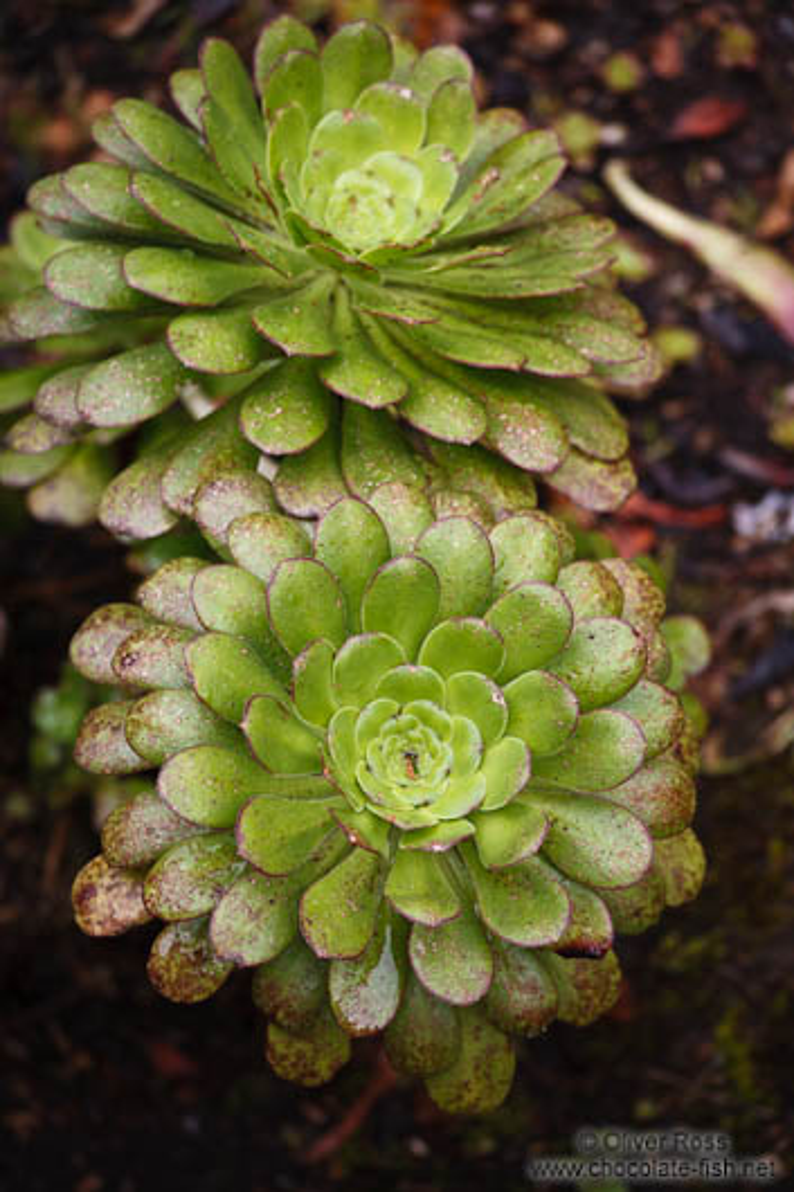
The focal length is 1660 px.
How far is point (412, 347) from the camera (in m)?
0.513
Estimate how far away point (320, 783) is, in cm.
46.0
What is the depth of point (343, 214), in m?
0.517
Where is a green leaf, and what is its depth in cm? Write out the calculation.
Position in the image: (232, 118)
Edges: (214, 39), (253, 196)
Span in pixels = √((253 - 214)² + (196 - 39)²) = 162 px
True span ≈ 4.9 cm
Depth = focal length · true span / span in pixels = 1660 · 4.9 / 162 = 50.2 cm
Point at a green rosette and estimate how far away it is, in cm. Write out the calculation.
Position in the image: (392, 777)
Edges: (86, 723), (693, 840)
Span in pixels = √((693 - 86)² + (840 - 723)²) = 618 px
True span ≈ 16.9 cm
Depth = focal length · true span / span in pixels = 1660 · 16.9 / 618 = 45.4 cm
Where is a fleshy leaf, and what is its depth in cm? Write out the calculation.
Position in the image: (594, 840)
Edges: (529, 799), (644, 871)
Span in pixels = √((644 - 529)² + (871 - 799)²) = 136 px
True span ≈ 3.7 cm
Depth = focal length · true span / span in pixels = 1660 · 3.7 / 136 = 45.2 cm
